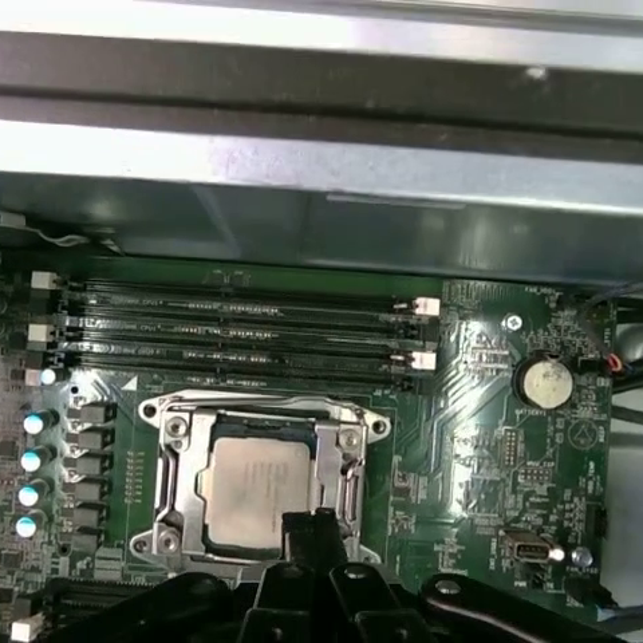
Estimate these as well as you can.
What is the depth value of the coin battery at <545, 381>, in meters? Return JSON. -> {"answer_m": 0.213}
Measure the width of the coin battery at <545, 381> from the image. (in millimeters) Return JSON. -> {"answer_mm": 23}
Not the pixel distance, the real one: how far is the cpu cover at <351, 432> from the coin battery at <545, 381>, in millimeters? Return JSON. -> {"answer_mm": 81}
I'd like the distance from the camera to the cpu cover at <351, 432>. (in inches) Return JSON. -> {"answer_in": 8.3}
